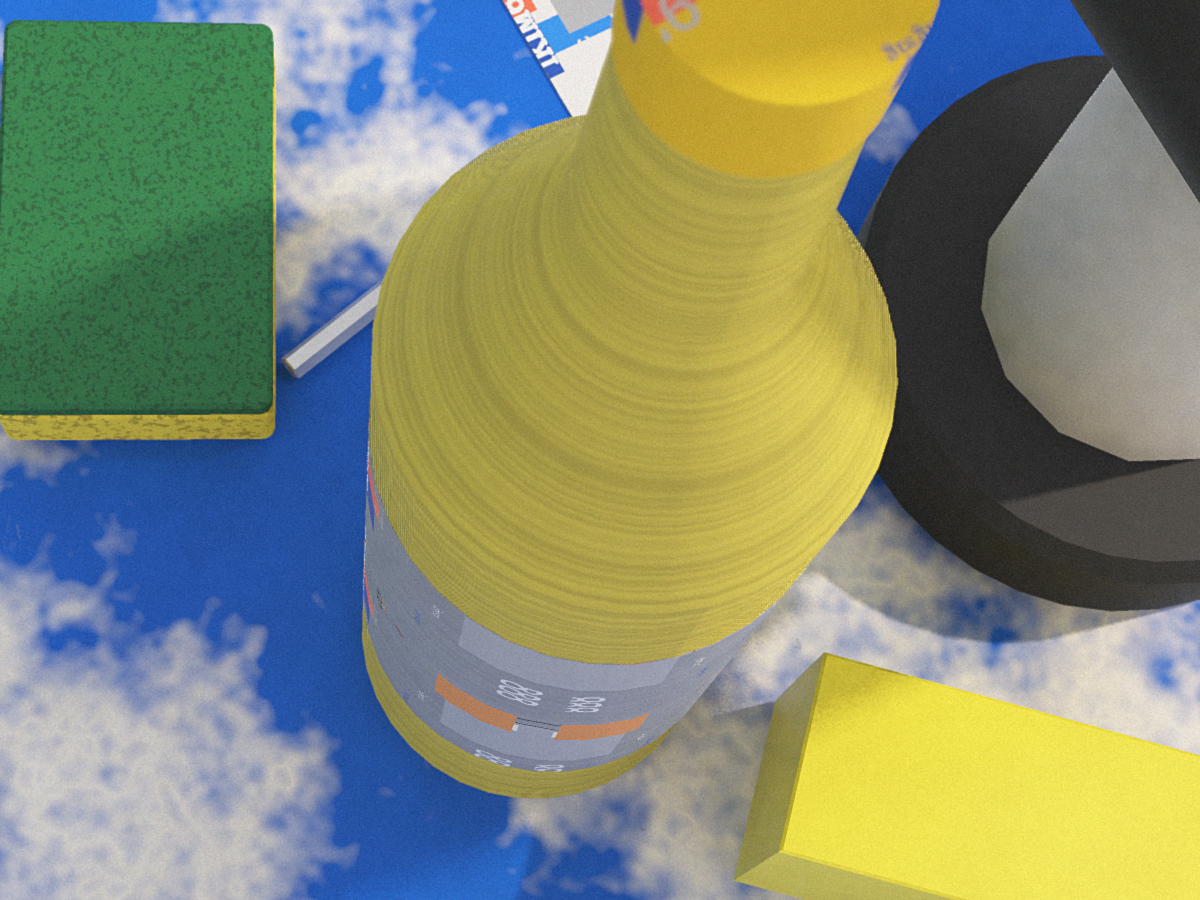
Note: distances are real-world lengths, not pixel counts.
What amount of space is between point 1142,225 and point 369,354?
185 millimetres

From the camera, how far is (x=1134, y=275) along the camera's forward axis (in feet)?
1.39

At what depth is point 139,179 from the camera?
0.49 meters

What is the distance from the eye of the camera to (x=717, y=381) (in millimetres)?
277

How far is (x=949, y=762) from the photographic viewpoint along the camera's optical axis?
0.45m

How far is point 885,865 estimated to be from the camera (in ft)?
1.44

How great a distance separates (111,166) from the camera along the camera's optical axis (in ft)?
1.62

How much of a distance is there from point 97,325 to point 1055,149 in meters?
0.20

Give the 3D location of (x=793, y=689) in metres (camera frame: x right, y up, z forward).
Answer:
(0.041, -0.051, 0.478)

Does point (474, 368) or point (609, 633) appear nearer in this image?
point (474, 368)

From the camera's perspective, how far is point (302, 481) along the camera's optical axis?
19.87 inches

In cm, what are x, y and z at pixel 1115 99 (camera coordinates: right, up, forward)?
(9.5, 6.4, 41.5)

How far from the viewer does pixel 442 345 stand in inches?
11.81

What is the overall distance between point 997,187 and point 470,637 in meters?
0.20

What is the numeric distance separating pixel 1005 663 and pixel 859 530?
44 mm

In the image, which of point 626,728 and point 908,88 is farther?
point 908,88

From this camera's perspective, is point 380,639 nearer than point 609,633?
No
